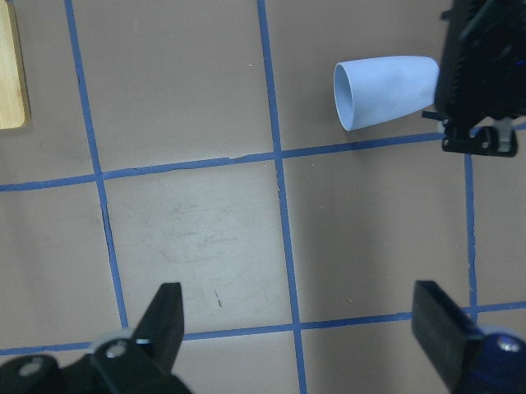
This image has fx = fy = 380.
The straight-line distance between the gripper tips and the cup at 376,89 is 310 millimeters.
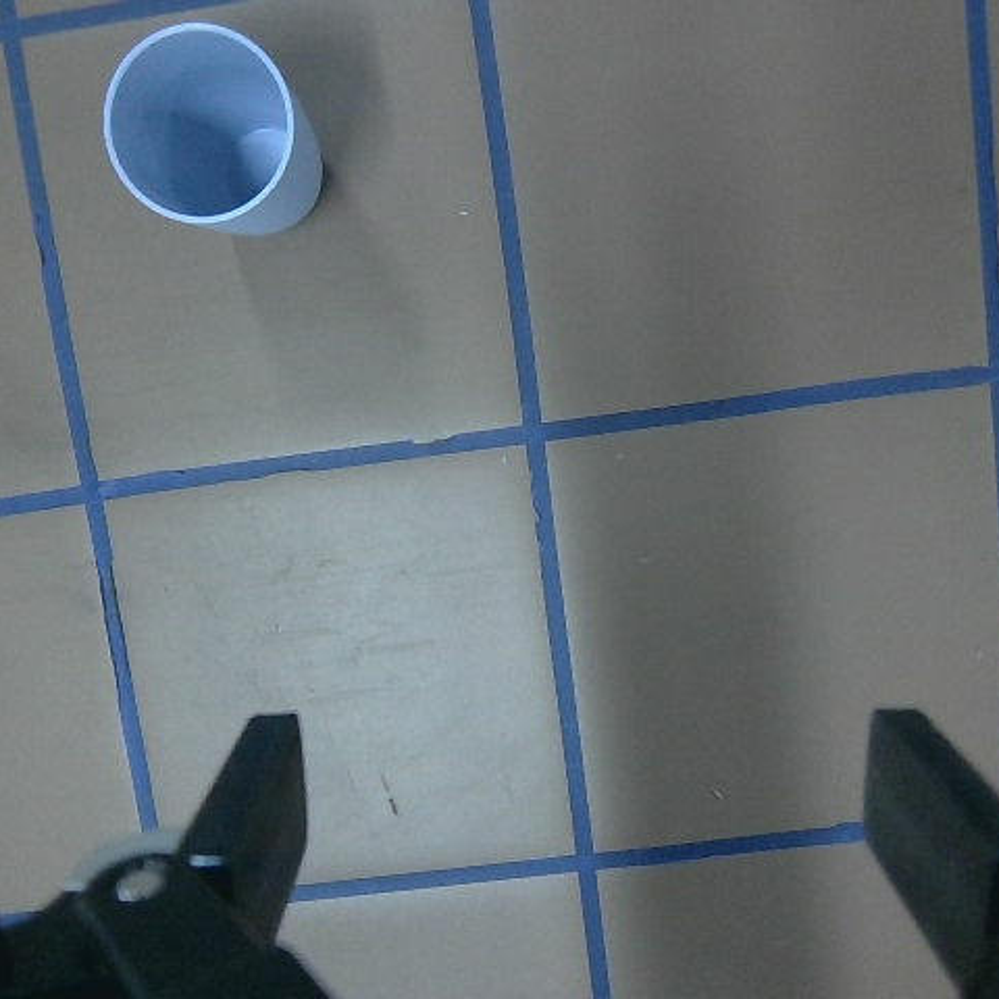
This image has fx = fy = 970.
The straight-line distance between the gripper tips and the cup at 209,134 is 410 millimeters.
